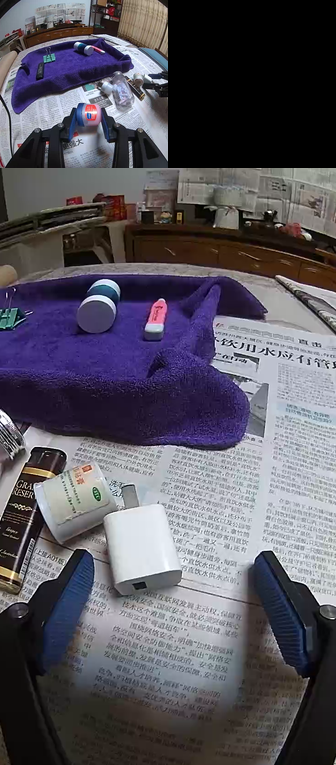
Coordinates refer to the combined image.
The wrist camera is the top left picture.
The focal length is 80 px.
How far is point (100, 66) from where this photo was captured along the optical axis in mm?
178

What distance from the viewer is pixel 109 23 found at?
1.928m

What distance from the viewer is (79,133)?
113 millimetres

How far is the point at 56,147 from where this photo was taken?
0.043 m

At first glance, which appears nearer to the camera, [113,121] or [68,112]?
[113,121]

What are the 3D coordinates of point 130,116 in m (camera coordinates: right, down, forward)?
(0.095, 0.066, 0.132)

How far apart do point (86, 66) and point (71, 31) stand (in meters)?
2.067

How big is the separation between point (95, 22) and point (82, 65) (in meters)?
2.733

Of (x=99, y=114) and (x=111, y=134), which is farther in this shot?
(x=99, y=114)

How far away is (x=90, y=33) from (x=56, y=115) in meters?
2.353

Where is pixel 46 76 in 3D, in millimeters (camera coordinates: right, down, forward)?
(-104, -22, 199)

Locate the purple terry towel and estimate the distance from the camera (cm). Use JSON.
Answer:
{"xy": [69, 67], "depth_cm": 22.4}

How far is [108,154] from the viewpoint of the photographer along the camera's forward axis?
87 millimetres

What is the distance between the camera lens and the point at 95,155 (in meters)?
0.087

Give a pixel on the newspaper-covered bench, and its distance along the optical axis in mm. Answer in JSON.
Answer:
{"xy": [38, 116], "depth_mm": 129}

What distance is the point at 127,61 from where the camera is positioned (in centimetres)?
20.8

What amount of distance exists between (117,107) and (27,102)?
0.643 feet

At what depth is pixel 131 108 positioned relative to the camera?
14.4 centimetres

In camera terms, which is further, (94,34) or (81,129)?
(94,34)
